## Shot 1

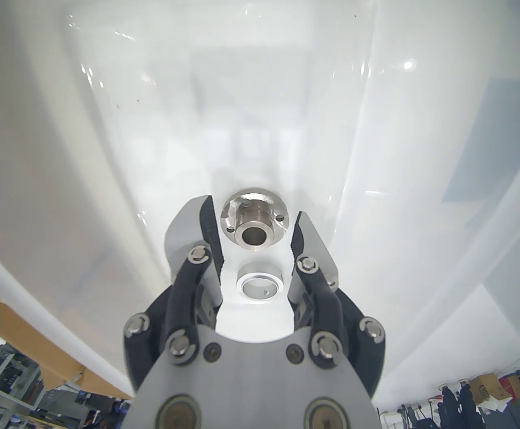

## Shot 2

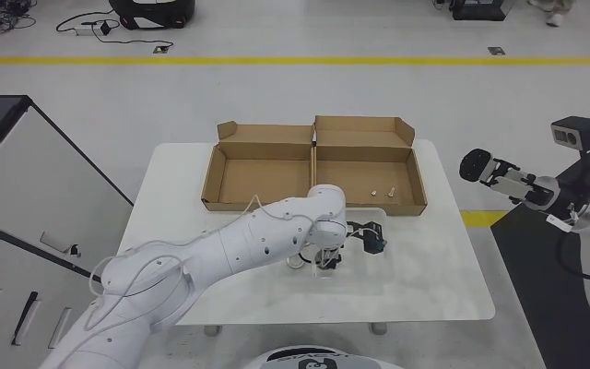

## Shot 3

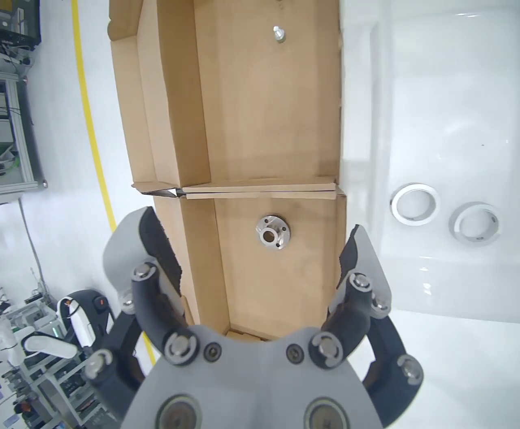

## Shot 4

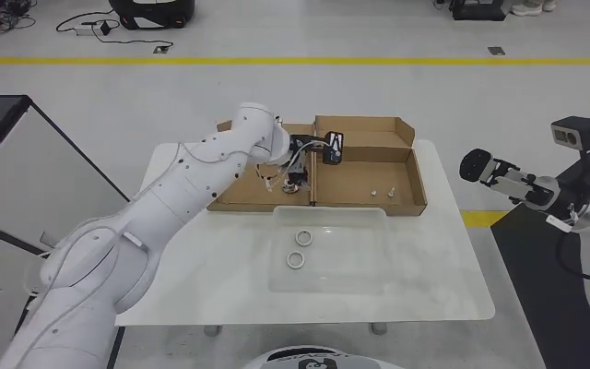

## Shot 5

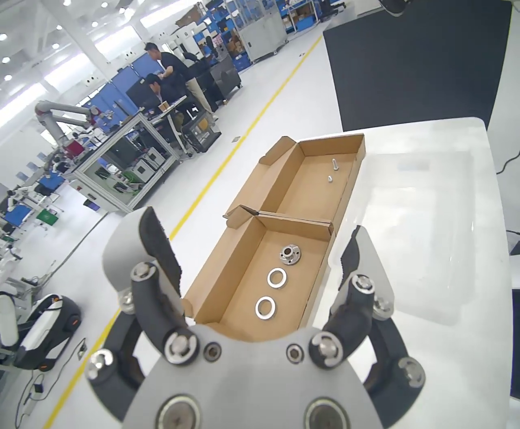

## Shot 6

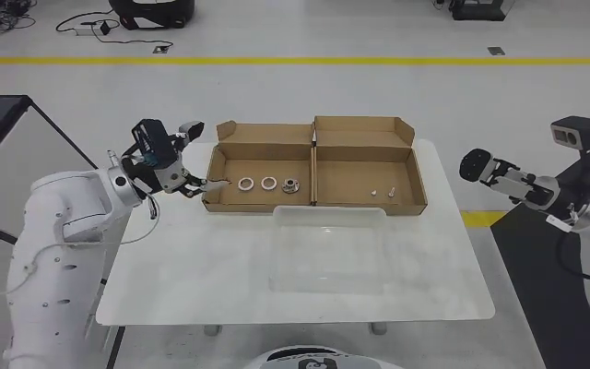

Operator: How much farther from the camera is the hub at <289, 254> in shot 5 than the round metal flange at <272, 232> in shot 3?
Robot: 19.4 cm
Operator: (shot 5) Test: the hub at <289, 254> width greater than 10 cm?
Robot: nope
